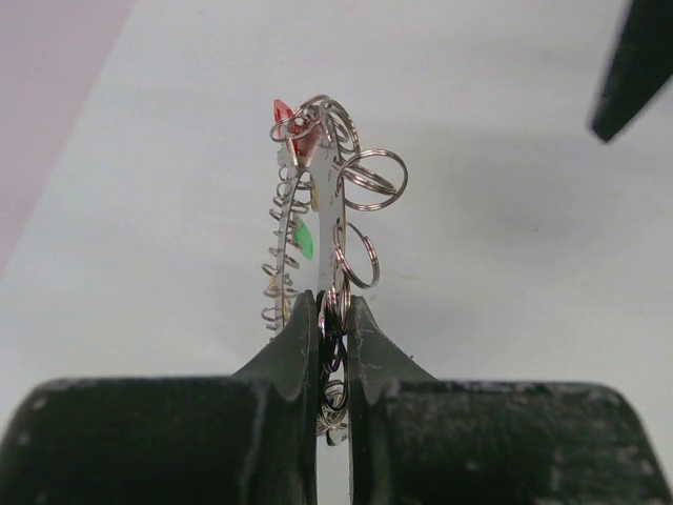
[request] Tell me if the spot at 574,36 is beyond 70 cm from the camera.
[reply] No
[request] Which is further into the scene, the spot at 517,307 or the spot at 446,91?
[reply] The spot at 446,91
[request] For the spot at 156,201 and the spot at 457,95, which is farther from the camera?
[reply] The spot at 156,201
